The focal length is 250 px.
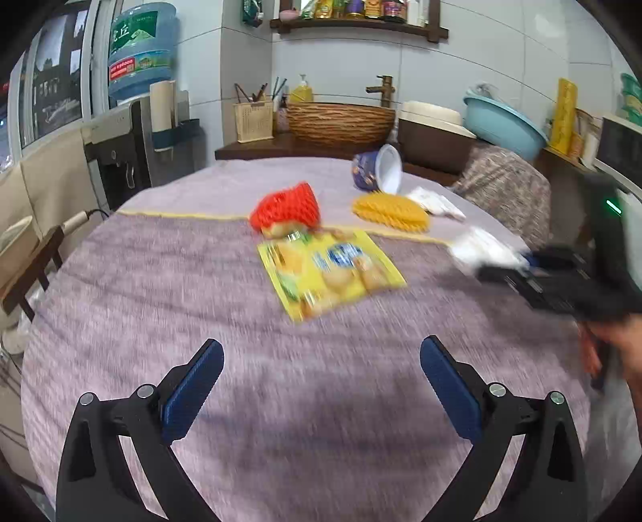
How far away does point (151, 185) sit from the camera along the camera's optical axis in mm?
677

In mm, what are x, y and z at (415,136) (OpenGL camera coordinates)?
(257, 361, -572)

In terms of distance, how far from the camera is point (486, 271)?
18.8 cm

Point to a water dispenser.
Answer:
[140, 120]

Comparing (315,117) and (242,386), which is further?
(315,117)

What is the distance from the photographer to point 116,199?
71.9 centimetres

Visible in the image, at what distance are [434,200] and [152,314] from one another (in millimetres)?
419

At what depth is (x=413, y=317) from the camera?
210 millimetres

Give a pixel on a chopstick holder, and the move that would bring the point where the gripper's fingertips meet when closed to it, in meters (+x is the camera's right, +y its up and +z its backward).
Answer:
[254, 120], offset (-0.249, 0.591, -0.655)

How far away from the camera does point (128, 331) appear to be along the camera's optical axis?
0.172m

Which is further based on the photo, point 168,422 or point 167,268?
point 167,268

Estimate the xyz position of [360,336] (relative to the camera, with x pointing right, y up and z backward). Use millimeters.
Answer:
(32, -55, -193)

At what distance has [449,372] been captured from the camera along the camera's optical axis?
0.078 metres

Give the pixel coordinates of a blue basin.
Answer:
[501, 124]

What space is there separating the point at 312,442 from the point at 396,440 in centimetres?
5.4

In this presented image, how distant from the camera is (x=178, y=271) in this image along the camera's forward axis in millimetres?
240

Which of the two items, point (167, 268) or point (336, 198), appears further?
point (336, 198)

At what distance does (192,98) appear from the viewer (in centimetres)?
68.3

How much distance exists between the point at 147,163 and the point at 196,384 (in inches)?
33.71

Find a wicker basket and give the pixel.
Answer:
(341, 120)

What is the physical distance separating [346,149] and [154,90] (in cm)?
65.1
